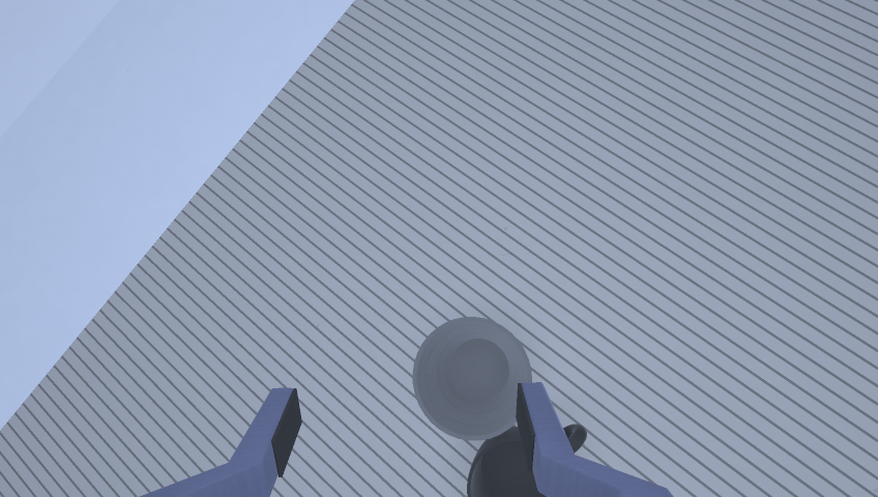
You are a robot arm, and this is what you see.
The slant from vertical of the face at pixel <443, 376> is 9°.
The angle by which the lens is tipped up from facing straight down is 14°.
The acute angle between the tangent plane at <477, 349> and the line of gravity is 90°.
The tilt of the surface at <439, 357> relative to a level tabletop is 81°.
